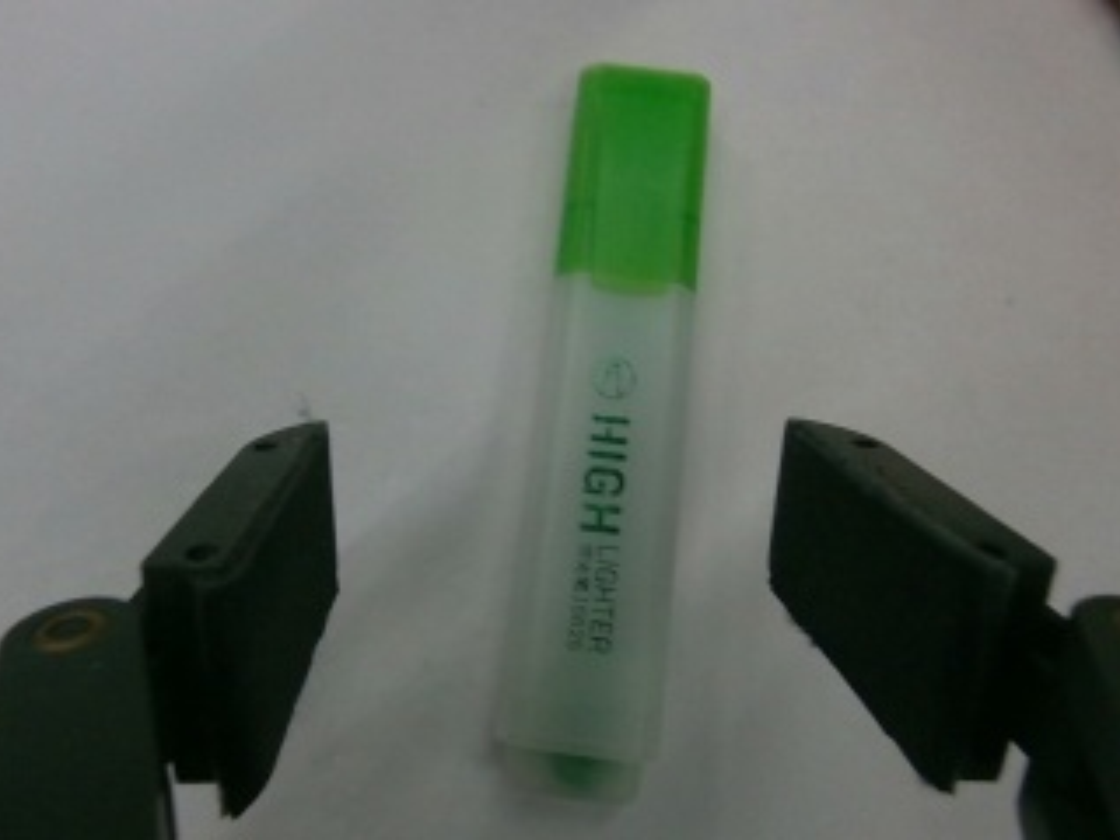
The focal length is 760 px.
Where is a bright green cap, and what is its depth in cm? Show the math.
Location: (635, 176)
Edges: (624, 292), (643, 72)
Apparent span = sqrt((643 - 624)^2 + (292 - 72)^2) = 221 px
Real span ≈ 4.0 cm
Depth = focal length * real span / apparent span = 760 * 4.0 / 221 = 13.8 cm
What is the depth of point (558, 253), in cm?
13.3
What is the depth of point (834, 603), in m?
0.086
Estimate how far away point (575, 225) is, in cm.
13.1
